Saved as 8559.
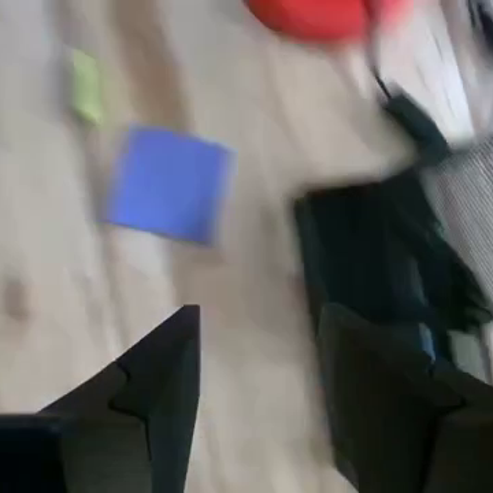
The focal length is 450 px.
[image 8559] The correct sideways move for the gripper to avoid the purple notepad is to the right.
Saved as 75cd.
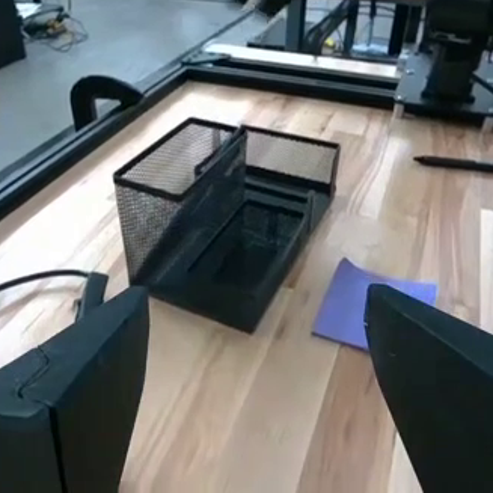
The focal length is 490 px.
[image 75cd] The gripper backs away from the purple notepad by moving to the left.
